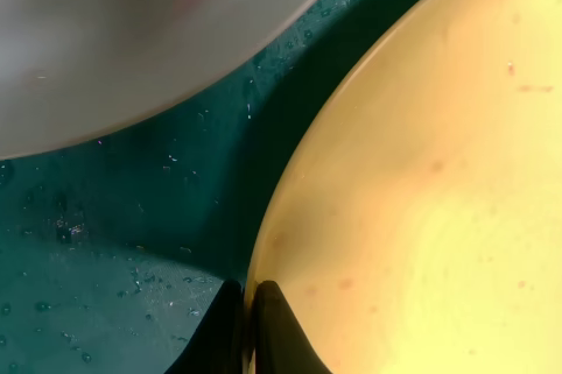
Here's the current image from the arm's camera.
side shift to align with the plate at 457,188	Right: 5.5 cm.
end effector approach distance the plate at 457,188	1.4 cm.
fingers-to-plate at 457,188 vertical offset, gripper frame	Up: 2.4 cm.
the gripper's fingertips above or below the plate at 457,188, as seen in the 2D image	Below.
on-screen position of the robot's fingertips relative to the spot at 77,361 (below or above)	Above.
